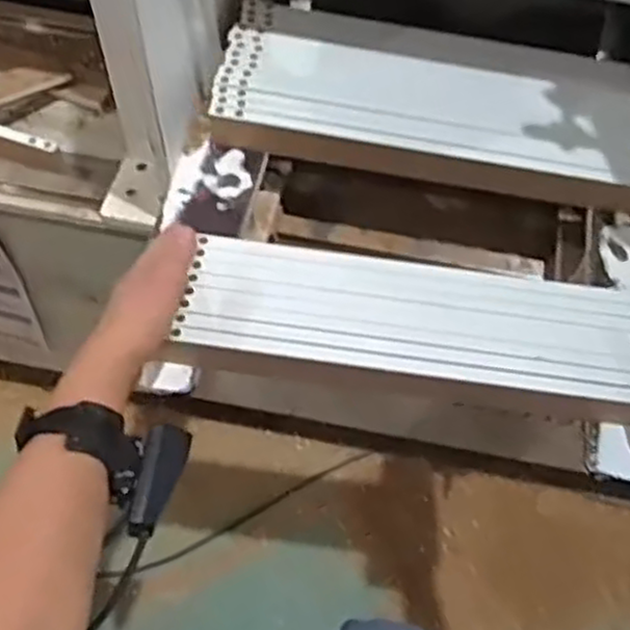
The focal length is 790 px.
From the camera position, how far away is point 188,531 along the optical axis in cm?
123.1

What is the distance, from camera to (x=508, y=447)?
1.170m

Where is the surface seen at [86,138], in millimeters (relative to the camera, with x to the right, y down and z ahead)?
(-257, -199, 898)

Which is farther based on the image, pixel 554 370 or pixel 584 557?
pixel 584 557

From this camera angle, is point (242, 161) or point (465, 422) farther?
point (465, 422)

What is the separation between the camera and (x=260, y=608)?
1.164m

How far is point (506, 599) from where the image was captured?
1.174 m

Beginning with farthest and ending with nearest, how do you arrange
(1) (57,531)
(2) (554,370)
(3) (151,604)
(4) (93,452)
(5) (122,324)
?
1. (3) (151,604)
2. (2) (554,370)
3. (5) (122,324)
4. (4) (93,452)
5. (1) (57,531)

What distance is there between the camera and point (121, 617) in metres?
1.151

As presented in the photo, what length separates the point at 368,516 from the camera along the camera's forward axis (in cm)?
123.5

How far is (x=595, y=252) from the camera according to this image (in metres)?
0.707

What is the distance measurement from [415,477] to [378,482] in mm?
59

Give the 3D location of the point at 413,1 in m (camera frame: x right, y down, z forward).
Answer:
(0.126, -0.403, 1.001)

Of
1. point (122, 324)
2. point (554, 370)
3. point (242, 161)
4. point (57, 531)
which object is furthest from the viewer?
point (242, 161)

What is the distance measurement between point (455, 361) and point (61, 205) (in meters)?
0.478

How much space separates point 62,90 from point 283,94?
1.102 feet

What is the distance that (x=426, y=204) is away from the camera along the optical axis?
87.3 cm

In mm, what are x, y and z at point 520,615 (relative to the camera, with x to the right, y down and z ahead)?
(306, 448, 1164)

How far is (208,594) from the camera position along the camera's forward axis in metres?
1.177

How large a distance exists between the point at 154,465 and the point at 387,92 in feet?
1.337

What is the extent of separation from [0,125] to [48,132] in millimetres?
61

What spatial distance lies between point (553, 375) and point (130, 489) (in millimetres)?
315

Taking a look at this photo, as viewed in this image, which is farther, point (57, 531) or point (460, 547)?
point (460, 547)
